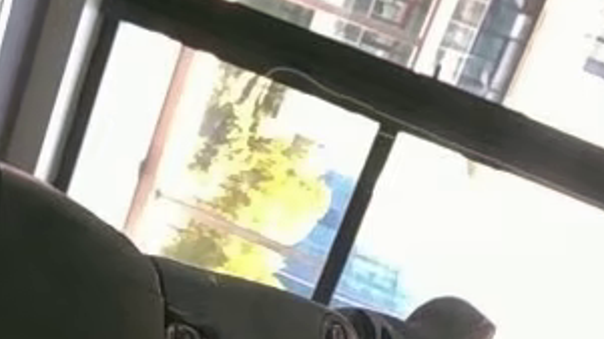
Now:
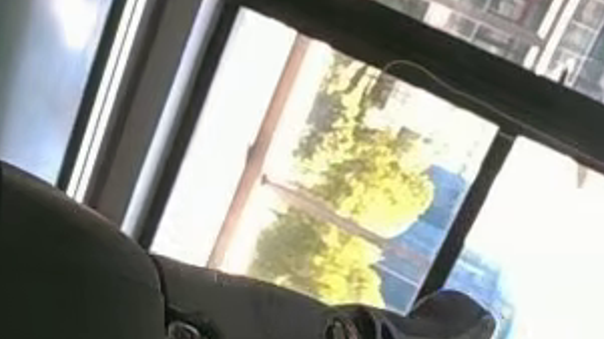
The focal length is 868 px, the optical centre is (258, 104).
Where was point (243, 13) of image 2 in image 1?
[124, 27]
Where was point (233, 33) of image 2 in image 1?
[114, 48]
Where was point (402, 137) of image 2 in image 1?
[296, 144]
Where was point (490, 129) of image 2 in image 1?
[373, 129]
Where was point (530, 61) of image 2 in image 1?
[412, 61]
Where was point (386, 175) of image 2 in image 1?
[283, 183]
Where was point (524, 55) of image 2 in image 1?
[407, 56]
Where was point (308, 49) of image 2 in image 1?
[193, 60]
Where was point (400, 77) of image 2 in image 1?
[286, 84]
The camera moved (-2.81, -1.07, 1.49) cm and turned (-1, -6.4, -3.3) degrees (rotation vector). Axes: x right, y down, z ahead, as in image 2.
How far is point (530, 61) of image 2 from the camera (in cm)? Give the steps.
Match in image 1: (412, 61)
Lens distortion: small
With the camera's turn undone = (412, 61) rotated by (1, 6.4, 3.3) degrees = (517, 56)
Disparity in x = 517 - 530 = -13 px
Pixels from centre = 517 - 258 = 259 px
Depth = (focal length × move right - pixels from centre × move ahead) / disparity = (868 × (-2.81) - 259 × 1.49) / (-13) = (-2439.08 - 385.91) / (-13) = -2824.99 / (-13) = 217.3 cm
